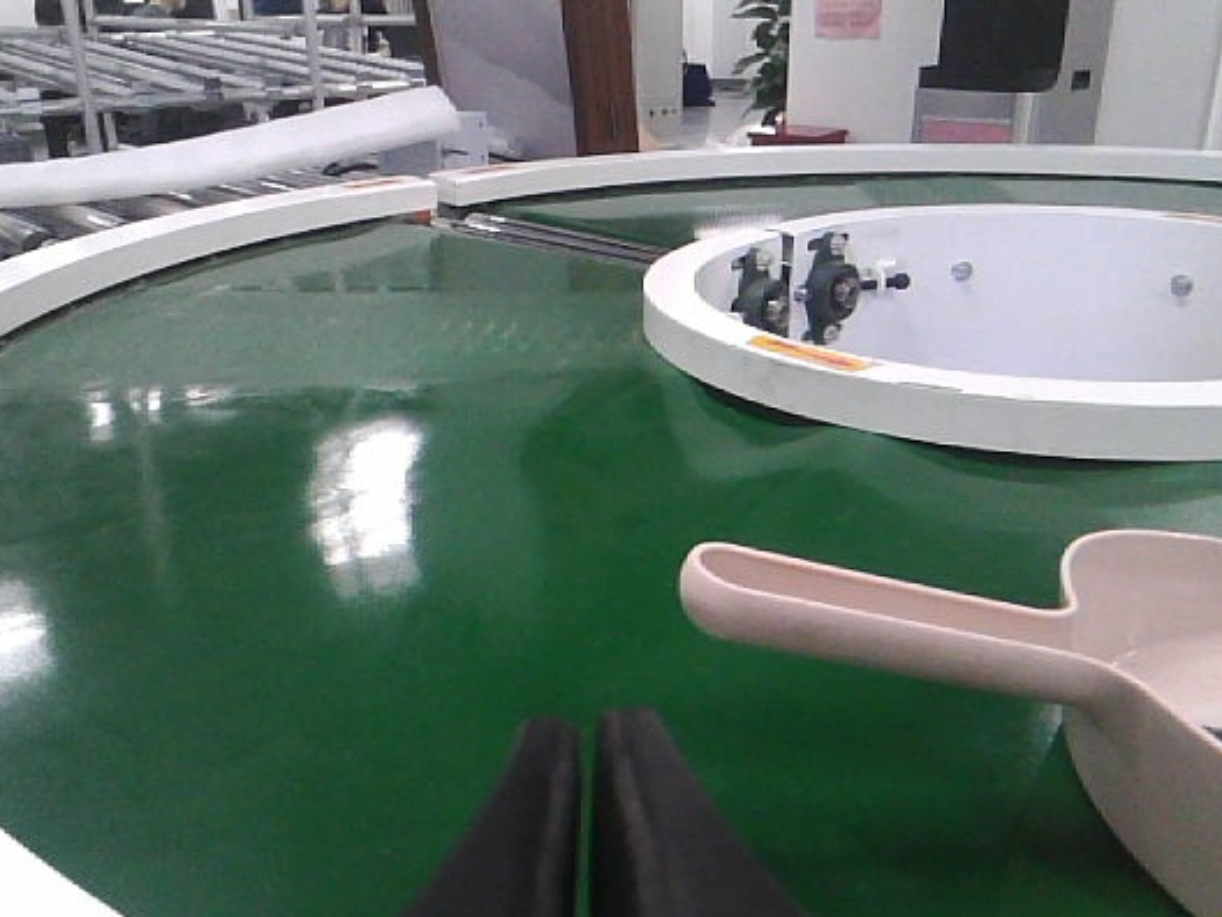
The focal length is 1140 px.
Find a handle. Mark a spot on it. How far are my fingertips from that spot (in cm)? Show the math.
Where the fingertips would meet: pixel (588, 790), depth ≈ 12.0 cm
Handle: pixel (748, 596), depth ≈ 30.6 cm
Ahead = object depth - fingertip depth = 30.6 - 12.0 = 18.6 cm
Right of the fingertips ≈ 4.3 cm
Down from the fingertips ≈ -0.5 cm
Distance = sqrt(ahead^2 + right^2 + down^2) = sqrt(18.6^2 + 4.3^2 + (-0.5)^2) = 19.1 cm
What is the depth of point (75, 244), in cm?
100.7
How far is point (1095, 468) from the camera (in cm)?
61.1
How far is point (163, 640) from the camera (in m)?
0.467
